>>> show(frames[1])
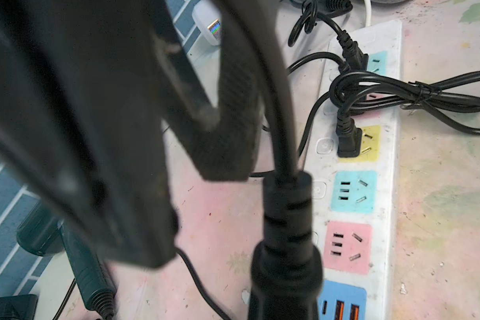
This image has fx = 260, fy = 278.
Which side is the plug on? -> right
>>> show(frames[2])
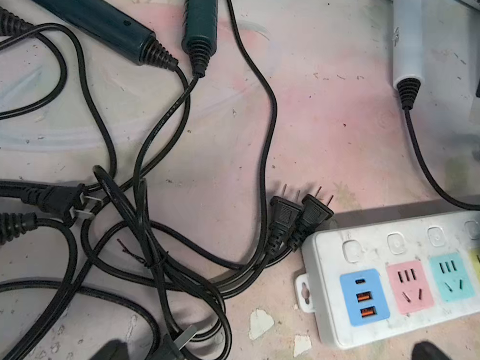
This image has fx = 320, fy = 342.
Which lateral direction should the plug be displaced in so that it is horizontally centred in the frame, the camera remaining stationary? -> right
